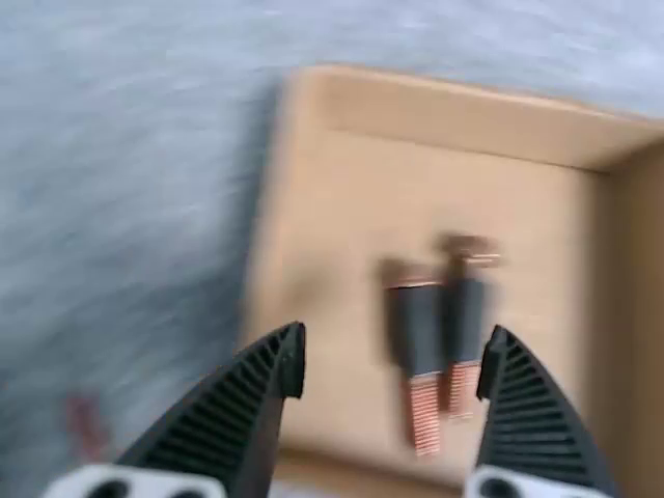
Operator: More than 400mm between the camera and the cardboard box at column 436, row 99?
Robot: no
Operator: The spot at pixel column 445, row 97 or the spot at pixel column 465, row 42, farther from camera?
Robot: the spot at pixel column 465, row 42
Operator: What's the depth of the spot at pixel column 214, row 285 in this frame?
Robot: ~209mm
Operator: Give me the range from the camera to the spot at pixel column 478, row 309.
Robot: ~193mm
